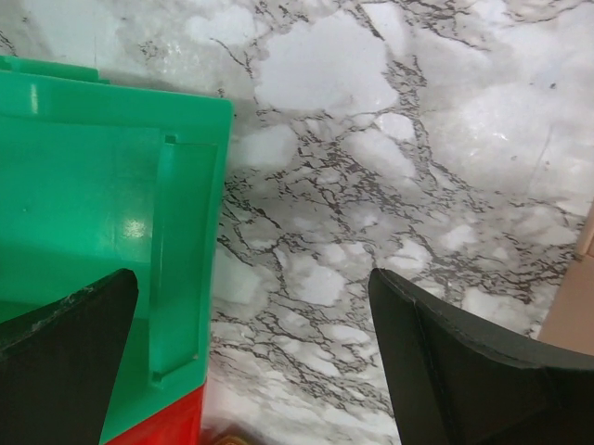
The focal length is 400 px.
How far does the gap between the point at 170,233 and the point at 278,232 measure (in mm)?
61

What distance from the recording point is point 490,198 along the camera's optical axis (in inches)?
7.37

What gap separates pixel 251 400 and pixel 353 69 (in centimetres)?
17.5

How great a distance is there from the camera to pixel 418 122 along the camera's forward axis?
0.572ft

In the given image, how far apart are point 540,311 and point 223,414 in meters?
0.176

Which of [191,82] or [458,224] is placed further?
[458,224]

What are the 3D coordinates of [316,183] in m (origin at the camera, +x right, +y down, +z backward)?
(0.008, -0.018, -0.180)

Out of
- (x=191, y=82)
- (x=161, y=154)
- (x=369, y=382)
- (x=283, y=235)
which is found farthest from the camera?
(x=369, y=382)

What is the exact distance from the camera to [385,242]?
0.191 m

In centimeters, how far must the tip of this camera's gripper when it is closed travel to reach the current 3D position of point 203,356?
4.7

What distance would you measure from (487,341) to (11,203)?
0.631ft

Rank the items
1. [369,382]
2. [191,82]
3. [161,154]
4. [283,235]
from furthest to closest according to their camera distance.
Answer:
[369,382] → [283,235] → [191,82] → [161,154]

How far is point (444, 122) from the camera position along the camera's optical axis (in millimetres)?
175

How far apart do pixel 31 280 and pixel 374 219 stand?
0.166 m

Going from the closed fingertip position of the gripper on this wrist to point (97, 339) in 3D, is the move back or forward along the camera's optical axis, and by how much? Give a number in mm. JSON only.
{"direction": "back", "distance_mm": 38}

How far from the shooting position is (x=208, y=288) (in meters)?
0.158

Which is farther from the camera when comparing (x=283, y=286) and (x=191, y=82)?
(x=283, y=286)

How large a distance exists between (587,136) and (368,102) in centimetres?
9.8

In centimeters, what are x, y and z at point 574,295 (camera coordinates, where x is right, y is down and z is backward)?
(13.3, 3.5, -19.8)

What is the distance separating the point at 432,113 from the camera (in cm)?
17.3

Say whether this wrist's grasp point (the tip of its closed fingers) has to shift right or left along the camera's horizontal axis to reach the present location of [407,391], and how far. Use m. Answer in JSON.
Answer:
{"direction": "right", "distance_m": 0.047}

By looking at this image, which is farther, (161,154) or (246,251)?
(246,251)

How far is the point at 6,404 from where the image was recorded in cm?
7.1

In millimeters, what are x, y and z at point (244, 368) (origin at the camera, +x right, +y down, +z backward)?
(-28, 77, -210)

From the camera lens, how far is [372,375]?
0.216 metres

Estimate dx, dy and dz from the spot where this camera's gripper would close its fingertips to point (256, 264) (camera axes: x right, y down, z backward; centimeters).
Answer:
(-0.4, 0.0, -4.3)

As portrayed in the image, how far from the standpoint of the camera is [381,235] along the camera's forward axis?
190mm
